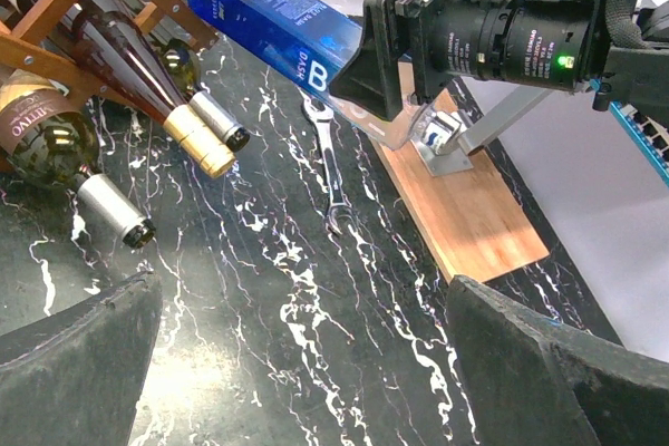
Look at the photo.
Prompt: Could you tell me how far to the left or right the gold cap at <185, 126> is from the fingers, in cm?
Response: Should be 10.3 centimeters to the left.

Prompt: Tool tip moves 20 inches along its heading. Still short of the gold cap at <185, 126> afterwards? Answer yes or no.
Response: No.

